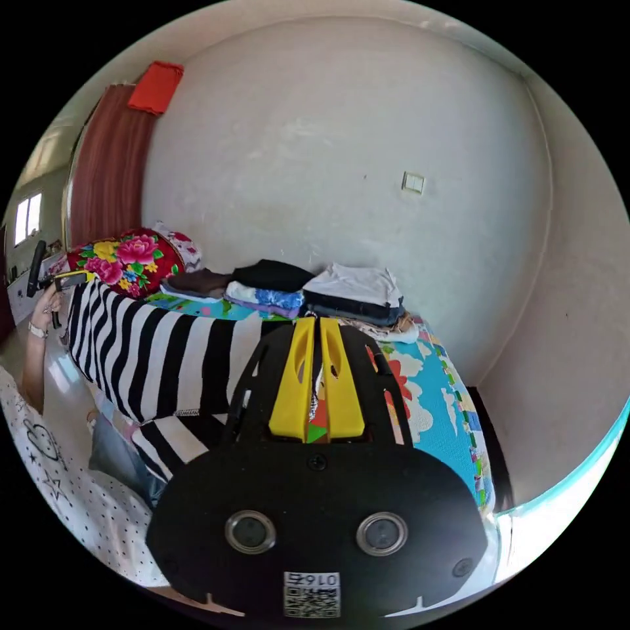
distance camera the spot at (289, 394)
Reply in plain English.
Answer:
The distance from the camera to the spot at (289, 394) is 7.0 centimeters.
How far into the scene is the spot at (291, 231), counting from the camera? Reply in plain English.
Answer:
Relative to the camera, the spot at (291, 231) sits at a depth of 103.5 centimeters.
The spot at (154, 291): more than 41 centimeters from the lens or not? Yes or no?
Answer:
Yes.
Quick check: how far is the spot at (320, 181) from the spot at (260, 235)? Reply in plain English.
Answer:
From the spot at (320, 181) to the spot at (260, 235) it is 49.2 centimeters.
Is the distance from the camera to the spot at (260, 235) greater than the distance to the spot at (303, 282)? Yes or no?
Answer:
Yes.
